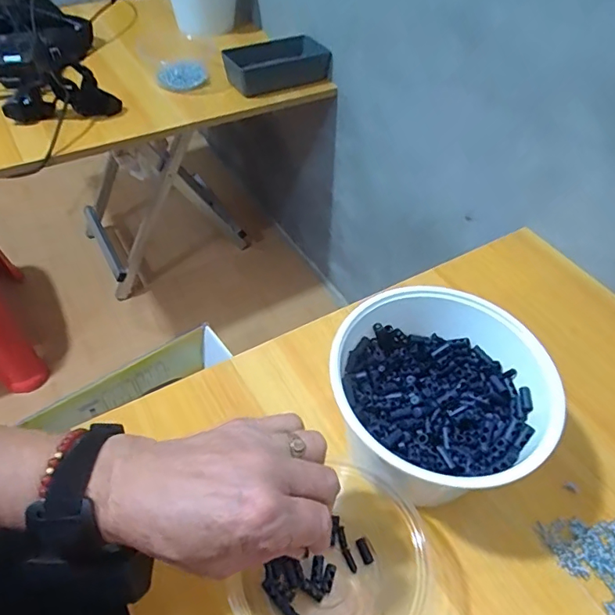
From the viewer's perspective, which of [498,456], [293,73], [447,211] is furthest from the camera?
[293,73]

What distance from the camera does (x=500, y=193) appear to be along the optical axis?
2.251ft

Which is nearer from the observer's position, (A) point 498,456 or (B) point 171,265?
(A) point 498,456

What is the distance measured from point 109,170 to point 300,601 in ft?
3.79

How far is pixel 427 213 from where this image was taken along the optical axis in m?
0.84

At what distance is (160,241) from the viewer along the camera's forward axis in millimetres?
1269

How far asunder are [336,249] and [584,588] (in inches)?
33.19

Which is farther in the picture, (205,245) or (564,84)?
(205,245)

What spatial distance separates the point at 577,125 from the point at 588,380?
0.29 m

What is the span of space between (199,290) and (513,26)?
3.004ft

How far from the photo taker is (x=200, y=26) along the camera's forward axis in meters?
1.08

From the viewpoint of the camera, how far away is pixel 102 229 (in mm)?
1356

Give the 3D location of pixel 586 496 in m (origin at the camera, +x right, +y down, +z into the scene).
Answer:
(0.240, 0.163, 0.417)

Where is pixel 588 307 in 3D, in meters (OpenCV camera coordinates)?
(0.329, 0.000, 0.566)

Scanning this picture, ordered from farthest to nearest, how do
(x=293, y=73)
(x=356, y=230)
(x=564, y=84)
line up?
1. (x=356, y=230)
2. (x=293, y=73)
3. (x=564, y=84)

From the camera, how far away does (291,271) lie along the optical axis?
50.32 inches

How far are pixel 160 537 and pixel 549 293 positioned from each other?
50.4 cm

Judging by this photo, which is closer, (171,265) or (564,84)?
(564,84)

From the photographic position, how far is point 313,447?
0.31 metres

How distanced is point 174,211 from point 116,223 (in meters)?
0.27

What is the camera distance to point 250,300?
124.0 centimetres

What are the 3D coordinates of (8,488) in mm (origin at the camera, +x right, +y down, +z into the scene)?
(-165, 100, 267)

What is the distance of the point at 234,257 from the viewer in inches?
52.15
